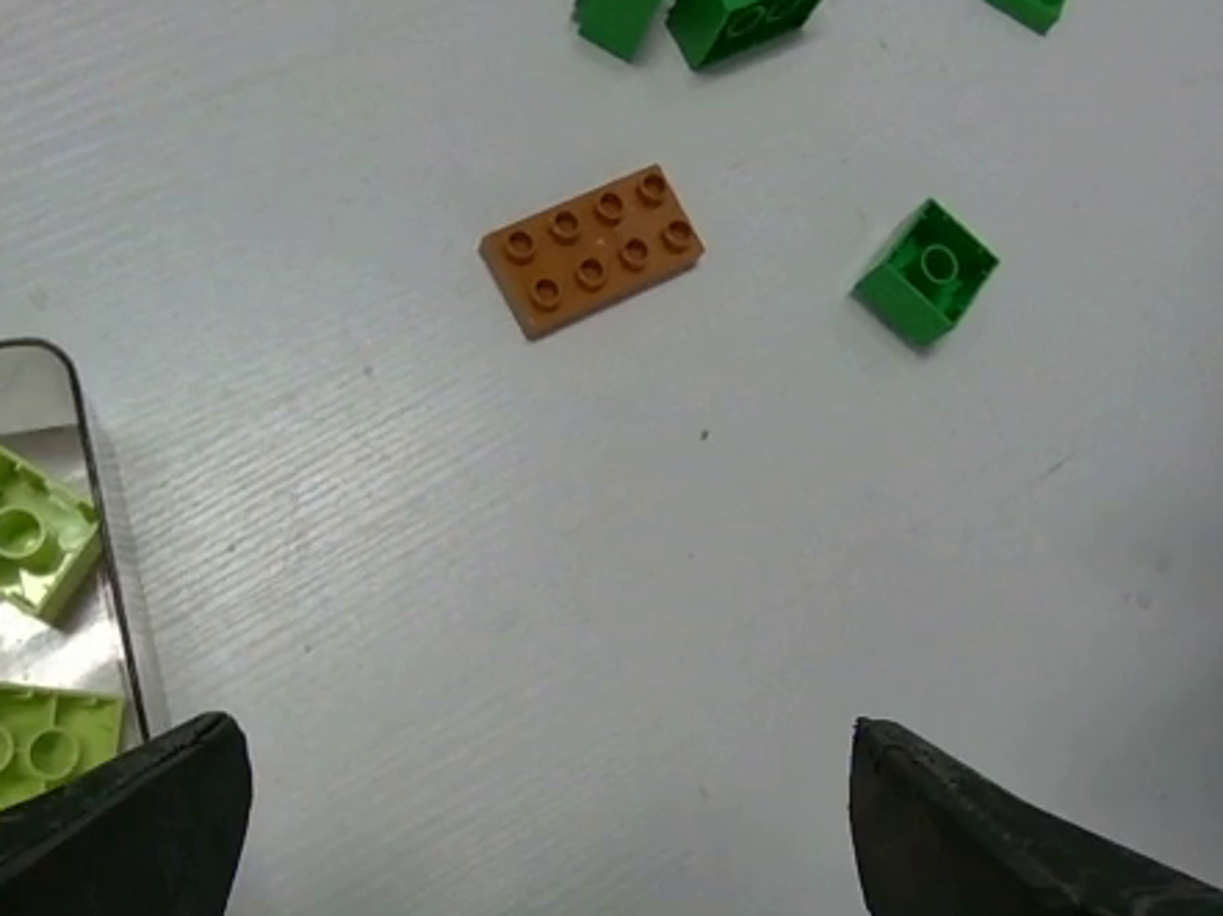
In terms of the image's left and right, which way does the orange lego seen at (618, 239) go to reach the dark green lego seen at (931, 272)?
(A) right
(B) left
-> A
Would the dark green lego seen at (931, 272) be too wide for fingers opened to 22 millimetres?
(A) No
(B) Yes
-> B
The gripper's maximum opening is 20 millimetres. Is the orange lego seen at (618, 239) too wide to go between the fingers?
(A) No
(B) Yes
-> B
